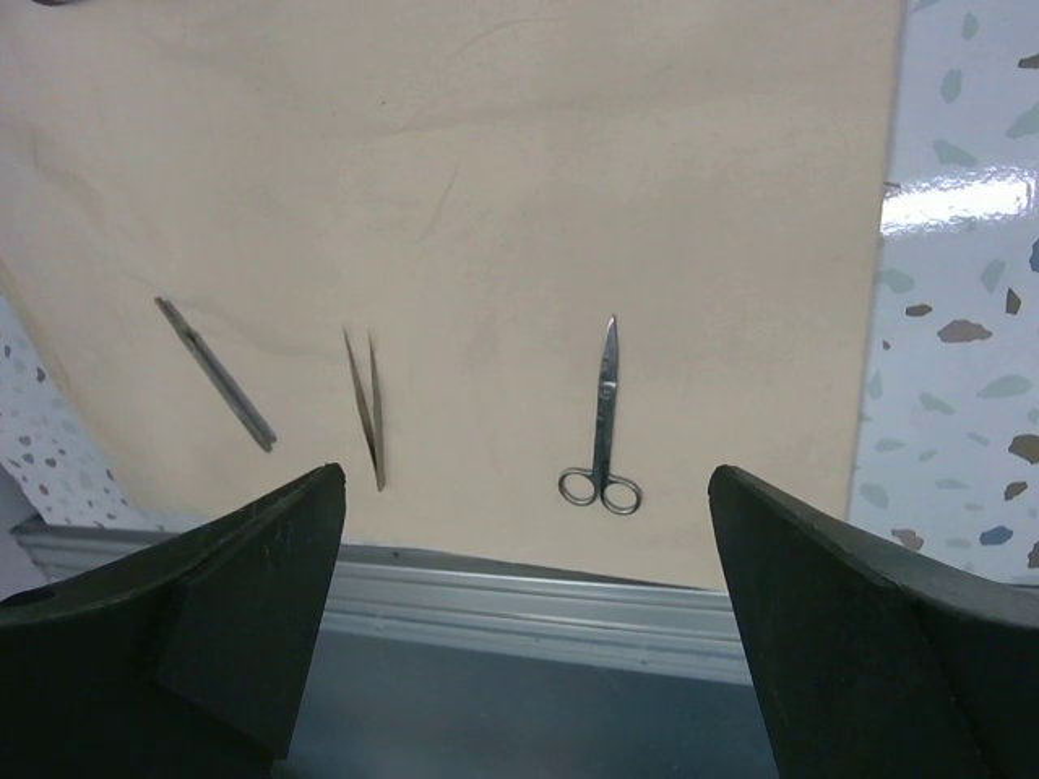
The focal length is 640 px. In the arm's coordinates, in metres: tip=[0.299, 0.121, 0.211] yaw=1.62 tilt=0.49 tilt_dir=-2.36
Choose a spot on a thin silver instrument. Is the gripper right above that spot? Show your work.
Thin silver instrument: at (254, 422)
Spot straight below the gripper: (666, 244)
Gap right in the picture ≈ -0.294 m
Gap up in the picture ≈ -0.164 m
Picture right, in the arm's axes = (cos(yaw), sin(yaw)) = (cos(1.62), sin(1.62)) = (-0.049, 0.999)
Picture up, in the arm's axes = (-sin(yaw), cos(yaw)) = (-0.999, -0.049)
Move = gap right × picture right + gap up × picture up = -0.294 × (-0.049, 0.999) + (-0.164) × (-0.999, -0.049) = (0.178, -0.286) m
Target = tip + move = (0.299, 0.121) + (0.178, -0.286) = (0.477, -0.165) m
Length of the move = √(0.178² + (-0.286)²) = 0.337 m
Lined up (within 0.02 m)? 0.337 ≥ 0.02, so no
